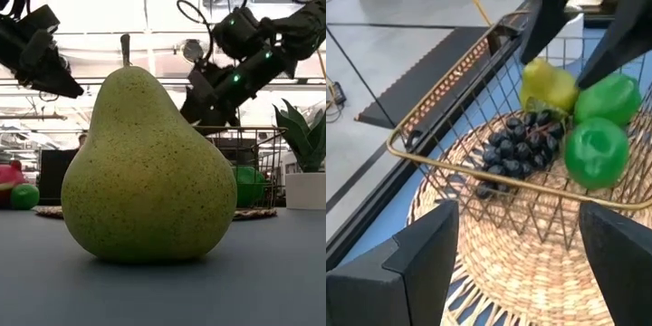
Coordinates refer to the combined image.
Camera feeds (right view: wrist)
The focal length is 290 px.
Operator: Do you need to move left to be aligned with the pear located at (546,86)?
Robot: no
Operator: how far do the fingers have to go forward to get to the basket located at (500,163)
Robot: 21.3cm from the fingertips.
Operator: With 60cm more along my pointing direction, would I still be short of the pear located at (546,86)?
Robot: no
